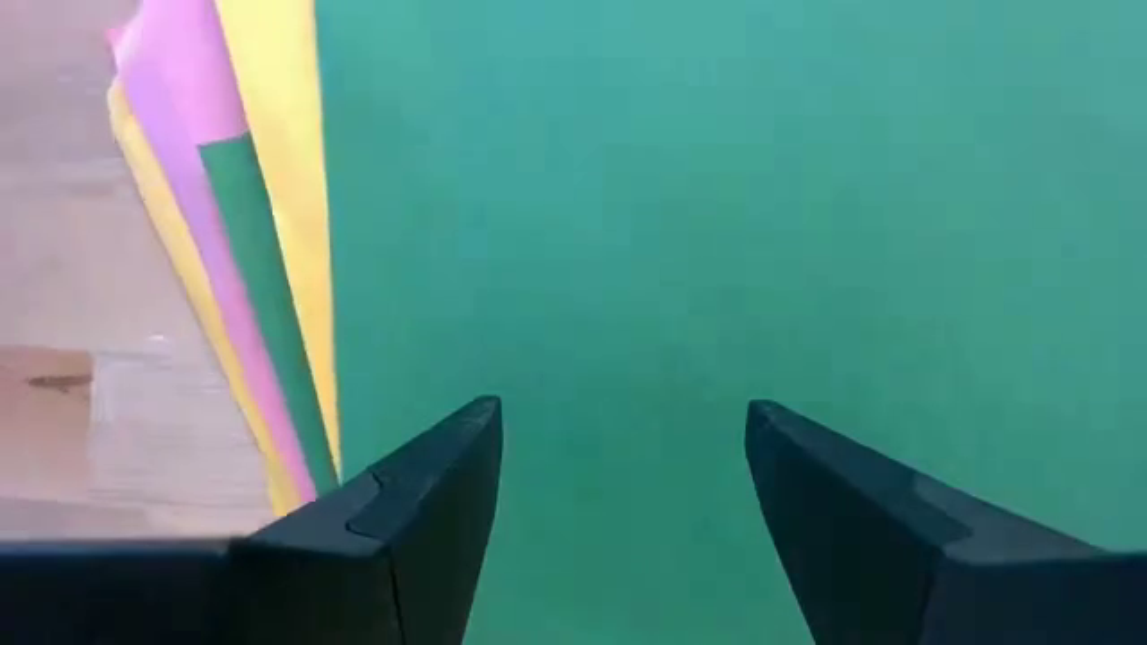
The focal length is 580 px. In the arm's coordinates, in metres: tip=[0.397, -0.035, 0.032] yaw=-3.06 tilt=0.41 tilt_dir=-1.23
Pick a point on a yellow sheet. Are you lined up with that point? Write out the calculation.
Yellow sheet: pixel (156, 196)
Spot straight below the gripper: (632, 403)
Error right in the image ≈ -0.138 m
Error up in the image ≈ 0.057 m
Image right, in the arm's axes = (cos(yaw), sin(yaw)) = (cos(-3.06), sin(-3.06)) = (-0.997, -0.082)
Image up, in the arm's axes = (-sin(yaw), cos(yaw)) = (0.082, -0.997)
Move = error right × image right + error up × image up = -0.138 × (-0.997, -0.082) + 0.057 × (0.082, -0.997) = (0.142, -0.046) m
New position = tip + move = (0.397, -0.035) + (0.142, -0.046) = (0.539, -0.081) m
Distance to move = √(0.142² + (-0.046)²) = 0.149 m
Lined up (within 0.02 m)? 0.149 ≥ 0.02, so no
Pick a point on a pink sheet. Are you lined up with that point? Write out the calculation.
Pink sheet: pixel (172, 63)
Spot straight below the gripper: (632, 403)
Error right in the image ≈ -0.132 m
Error up in the image ≈ 0.096 m
Image right, in the arm's axes = (cos(yaw), sin(yaw)) = (cos(-3.06), sin(-3.06)) = (-0.997, -0.082)
Image up, in the arm's axes = (-sin(yaw), cos(yaw)) = (0.082, -0.997)
Move = error right × image right + error up × image up = -0.132 × (-0.997, -0.082) + 0.096 × (0.082, -0.997) = (0.139, -0.085) m
New position = tip + move = (0.397, -0.035) + (0.139, -0.085) = (0.536, -0.120) m
Distance to move = √(0.139² + (-0.085)²) = 0.163 m
Lined up (within 0.02 m)? 0.163 ≥ 0.02, so no
